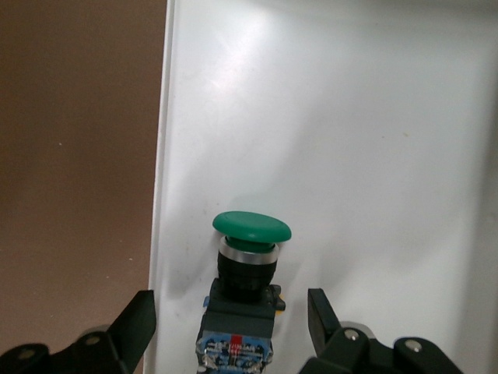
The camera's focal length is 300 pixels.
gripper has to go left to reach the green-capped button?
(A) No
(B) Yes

(A)

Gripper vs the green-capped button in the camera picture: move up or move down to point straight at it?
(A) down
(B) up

(B)

